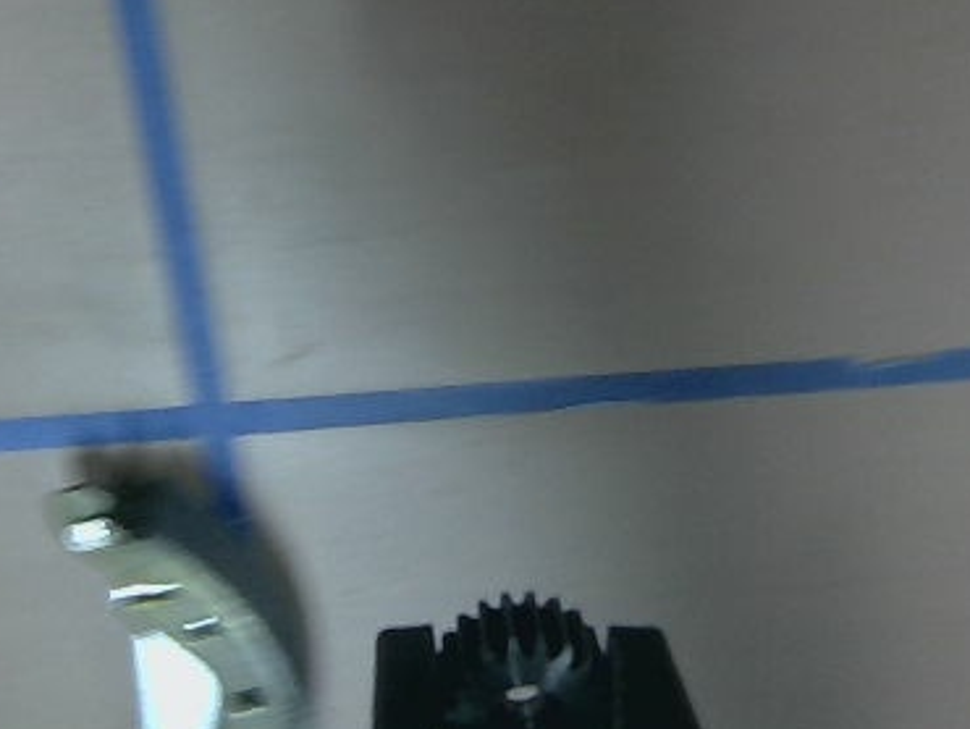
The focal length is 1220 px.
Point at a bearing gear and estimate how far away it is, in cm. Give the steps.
Position in the image: (520, 667)
Edge pixels: (441, 692), (606, 692)
Size in pixels = 606 − 441 = 165 px
Actual size ≈ 1.9 cm
Distance = focal length × actual size ÷ size in pixels = 1220 × 1.9 ÷ 165 = 14.0 cm
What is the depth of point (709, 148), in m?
0.312
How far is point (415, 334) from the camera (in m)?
0.326
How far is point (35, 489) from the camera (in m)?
0.337
